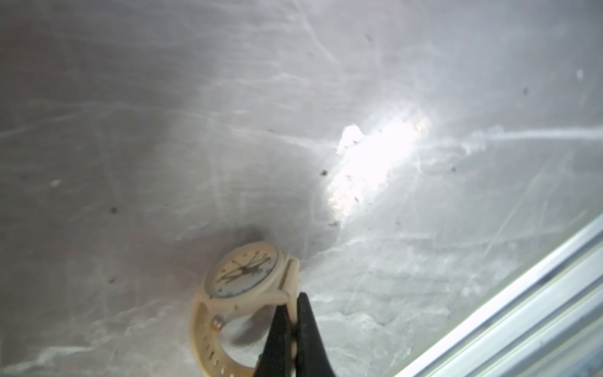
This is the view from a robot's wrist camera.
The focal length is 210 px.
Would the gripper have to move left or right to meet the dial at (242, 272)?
Left.
